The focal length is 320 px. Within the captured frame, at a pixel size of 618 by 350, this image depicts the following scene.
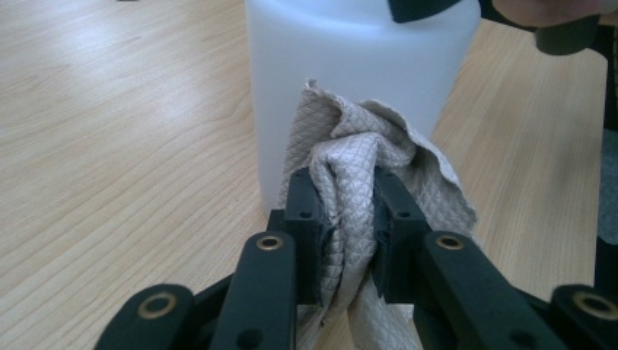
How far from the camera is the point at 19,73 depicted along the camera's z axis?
0.265 metres

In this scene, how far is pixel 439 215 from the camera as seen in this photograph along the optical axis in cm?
9.7

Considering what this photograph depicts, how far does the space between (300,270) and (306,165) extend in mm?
35

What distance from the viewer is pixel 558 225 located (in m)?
0.197

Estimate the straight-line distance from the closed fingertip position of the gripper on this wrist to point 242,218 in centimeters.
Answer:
8.9

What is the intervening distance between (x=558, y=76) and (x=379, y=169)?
0.335 metres

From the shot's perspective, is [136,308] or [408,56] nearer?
[136,308]

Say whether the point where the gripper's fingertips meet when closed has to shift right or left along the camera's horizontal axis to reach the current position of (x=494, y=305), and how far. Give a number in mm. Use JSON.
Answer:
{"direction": "right", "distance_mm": 21}

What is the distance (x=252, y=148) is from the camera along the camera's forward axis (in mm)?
224

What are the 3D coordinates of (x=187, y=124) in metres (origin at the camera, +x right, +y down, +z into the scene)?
(-0.091, -0.038, 0.236)

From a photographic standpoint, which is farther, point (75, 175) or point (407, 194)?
point (75, 175)

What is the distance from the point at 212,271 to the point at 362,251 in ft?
0.346

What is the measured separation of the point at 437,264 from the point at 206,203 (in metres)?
0.155

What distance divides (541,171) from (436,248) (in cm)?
21.4

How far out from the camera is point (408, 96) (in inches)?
3.57

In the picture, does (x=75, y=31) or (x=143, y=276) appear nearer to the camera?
(x=143, y=276)

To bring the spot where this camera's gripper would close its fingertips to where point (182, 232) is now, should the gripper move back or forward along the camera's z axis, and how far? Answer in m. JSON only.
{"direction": "forward", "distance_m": 0.063}

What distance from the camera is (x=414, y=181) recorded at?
0.101 metres

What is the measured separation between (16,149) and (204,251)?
6.11 inches

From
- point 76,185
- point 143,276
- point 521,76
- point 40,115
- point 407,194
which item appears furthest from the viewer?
point 521,76

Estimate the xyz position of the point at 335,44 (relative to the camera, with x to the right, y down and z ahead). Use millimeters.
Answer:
(8, -39, 93)

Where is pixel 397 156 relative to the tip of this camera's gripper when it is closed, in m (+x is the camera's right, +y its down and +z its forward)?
(0.017, -0.013, -0.018)

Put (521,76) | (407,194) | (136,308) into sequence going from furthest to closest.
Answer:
(521,76) > (407,194) > (136,308)

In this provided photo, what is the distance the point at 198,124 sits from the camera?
0.237m

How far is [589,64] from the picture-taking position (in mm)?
339

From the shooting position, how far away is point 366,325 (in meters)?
0.089

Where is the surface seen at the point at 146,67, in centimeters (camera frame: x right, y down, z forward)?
(-14.7, -9.7, 28.3)
